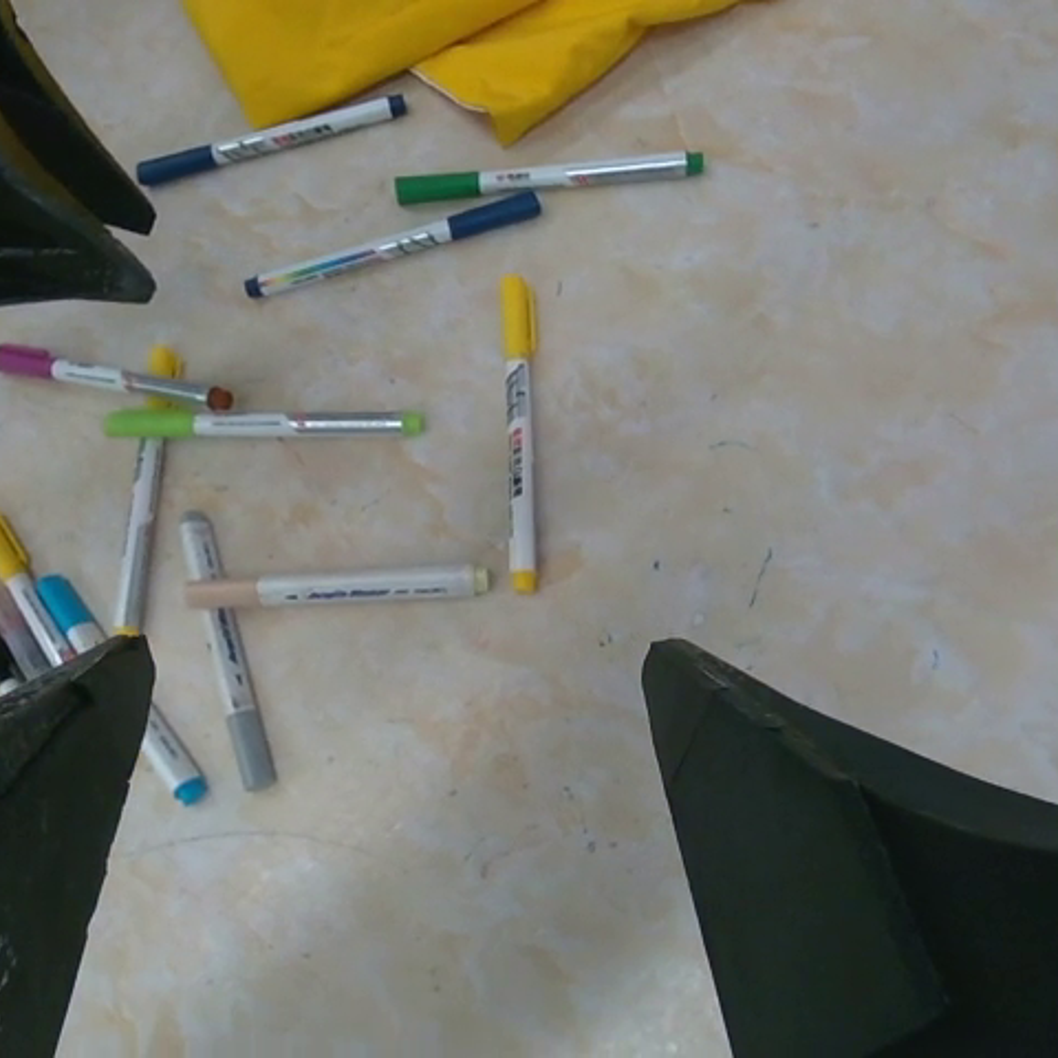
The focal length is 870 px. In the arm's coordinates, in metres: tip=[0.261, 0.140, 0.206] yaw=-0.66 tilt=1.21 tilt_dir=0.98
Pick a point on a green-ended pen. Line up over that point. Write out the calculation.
Green-ended pen: pixel (677, 164)
Where the gripper would land: (495, 751)
Error right in the picture ≈ 0.088 m
Error up in the picture ≈ 0.250 m
Picture right, in the arm's axes = (cos(yaw), sin(yaw)) = (cos(-0.66), sin(-0.66)) = (0.790, -0.613)
Picture up, in the arm's axes = (-sin(yaw), cos(yaw)) = (0.613, 0.790)
Move = error right * picture right + error up * picture up = 0.088 * (0.790, -0.613) + 0.250 * (0.613, 0.790) = (0.223, 0.144) m
Target = tip + move = (0.261, 0.140) + (0.223, 0.144) = (0.484, 0.284) m
Length of the move = sqrt(0.223^2 + 0.144^2) = 0.265 m
Lined up to begin with (within 0.02 m)? 0.265 >= 0.02, so no
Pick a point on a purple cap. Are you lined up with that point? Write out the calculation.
Purple cap: pixel (27, 362)
Where the gripper would land: (495, 751)
Error right in the picture ≈ -0.221 m
Error up in the picture ≈ 0.183 m
Picture right, in the arm's axes = (cos(yaw), sin(yaw)) = (cos(-0.66), sin(-0.66)) = (0.790, -0.613)
Picture up, in the arm's axes = (-sin(yaw), cos(yaw)) = (0.613, 0.790)
Move = error right * picture right + error up * picture up = -0.221 * (0.790, -0.613) + 0.183 * (0.613, 0.790) = (-0.062, 0.280) m
Target = tip + move = (0.261, 0.140) + (-0.062, 0.280) = (0.199, 0.420) m
Length of the move = sqrt((-0.062)^2 + 0.280^2) = 0.287 m
Lined up (within 0.02 m)? 0.287 >= 0.02, so no
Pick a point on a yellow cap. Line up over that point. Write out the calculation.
Yellow cap: pixel (516, 298)
Where the gripper would land: (495, 751)
Error right in the picture ≈ 0.015 m
Error up in the picture ≈ 0.190 m
Picture right, in the arm's axes = (cos(yaw), sin(yaw)) = (cos(-0.66), sin(-0.66)) = (0.790, -0.613)
Picture up, in the arm's axes = (-sin(yaw), cos(yaw)) = (0.613, 0.790)
Move = error right * picture right + error up * picture up = 0.015 * (0.790, -0.613) + 0.190 * (0.613, 0.790) = (0.128, 0.141) m
Target = tip + move = (0.261, 0.140) + (0.128, 0.141) = (0.389, 0.281) m
Length of the move = sqrt(0.128^2 + 0.141^2) = 0.190 m
Lined up to begin with (within 0.02 m)? 0.190 >= 0.02, so no
